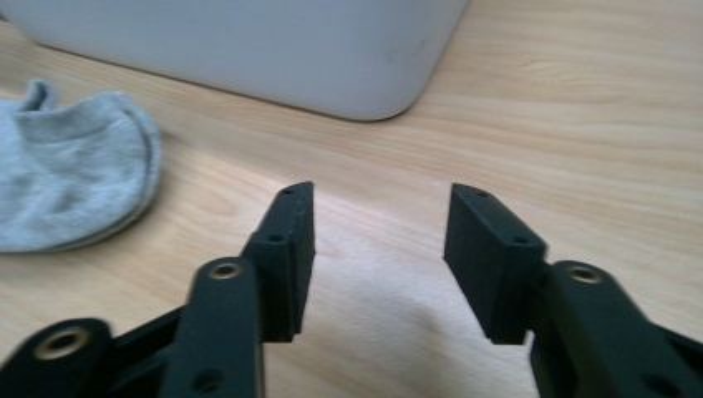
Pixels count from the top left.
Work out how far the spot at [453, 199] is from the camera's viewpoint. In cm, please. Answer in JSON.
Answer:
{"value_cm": 9.5}
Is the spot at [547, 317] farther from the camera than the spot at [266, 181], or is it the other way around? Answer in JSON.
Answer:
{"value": "spot at [266, 181]"}
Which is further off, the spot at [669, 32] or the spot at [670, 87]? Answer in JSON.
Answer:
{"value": "spot at [669, 32]"}
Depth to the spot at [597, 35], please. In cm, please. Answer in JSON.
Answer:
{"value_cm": 22.1}
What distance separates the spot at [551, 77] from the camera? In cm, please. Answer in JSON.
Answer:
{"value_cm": 19.8}
